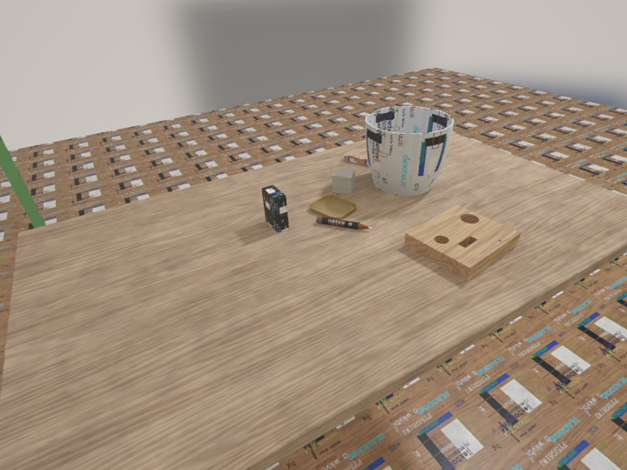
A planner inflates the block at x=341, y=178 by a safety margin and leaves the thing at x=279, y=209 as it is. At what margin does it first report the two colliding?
17 cm.
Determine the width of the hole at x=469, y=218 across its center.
4 cm.
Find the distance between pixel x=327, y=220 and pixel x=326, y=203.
10 cm.
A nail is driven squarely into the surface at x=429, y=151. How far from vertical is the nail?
87°.
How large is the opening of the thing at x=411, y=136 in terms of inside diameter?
20 cm.
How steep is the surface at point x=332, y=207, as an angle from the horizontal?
0°.
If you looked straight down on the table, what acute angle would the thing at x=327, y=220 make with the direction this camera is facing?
68°.
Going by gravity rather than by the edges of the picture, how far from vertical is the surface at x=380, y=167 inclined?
10°.
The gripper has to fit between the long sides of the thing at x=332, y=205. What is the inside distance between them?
8 cm.
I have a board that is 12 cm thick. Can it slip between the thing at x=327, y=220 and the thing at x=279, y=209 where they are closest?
No.
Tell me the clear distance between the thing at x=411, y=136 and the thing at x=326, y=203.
10 cm.
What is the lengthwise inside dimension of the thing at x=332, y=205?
9 cm.
